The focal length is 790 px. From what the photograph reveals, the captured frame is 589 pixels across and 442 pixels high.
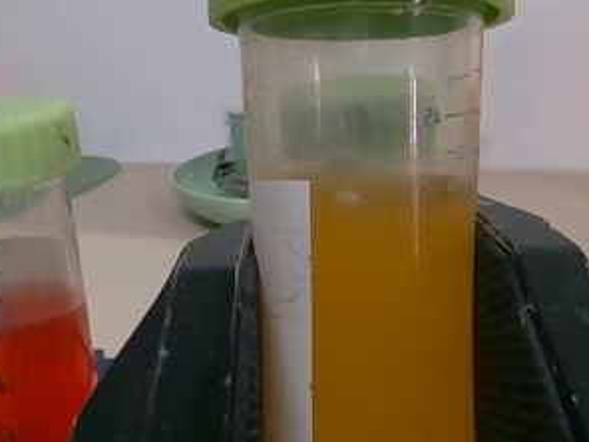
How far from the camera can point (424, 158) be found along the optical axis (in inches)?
3.09

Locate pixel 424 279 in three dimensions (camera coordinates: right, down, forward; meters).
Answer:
(0.013, 0.006, 0.079)

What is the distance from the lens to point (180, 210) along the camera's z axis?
527mm

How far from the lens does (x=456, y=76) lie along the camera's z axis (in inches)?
3.14

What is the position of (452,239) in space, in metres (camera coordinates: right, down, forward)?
(0.016, 0.002, 0.081)

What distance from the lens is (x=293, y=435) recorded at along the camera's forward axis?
0.268 feet

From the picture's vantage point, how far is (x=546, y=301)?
0.07 m

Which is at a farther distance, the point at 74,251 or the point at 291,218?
the point at 74,251

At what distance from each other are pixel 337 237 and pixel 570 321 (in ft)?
0.08

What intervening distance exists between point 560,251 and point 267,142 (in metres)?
0.03

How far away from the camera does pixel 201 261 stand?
81 millimetres

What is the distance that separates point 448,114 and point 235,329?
31mm

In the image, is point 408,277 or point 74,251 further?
point 74,251

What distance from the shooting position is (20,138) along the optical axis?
0.13 meters

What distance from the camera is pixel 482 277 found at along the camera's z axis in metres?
0.08

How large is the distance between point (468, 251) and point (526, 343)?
0.055 feet

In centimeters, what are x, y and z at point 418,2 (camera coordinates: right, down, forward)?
(1.2, -2.1, 7.5)

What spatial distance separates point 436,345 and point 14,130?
0.284ft

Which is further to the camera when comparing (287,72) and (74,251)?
(74,251)

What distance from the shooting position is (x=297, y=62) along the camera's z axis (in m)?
0.08

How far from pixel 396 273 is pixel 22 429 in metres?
0.10
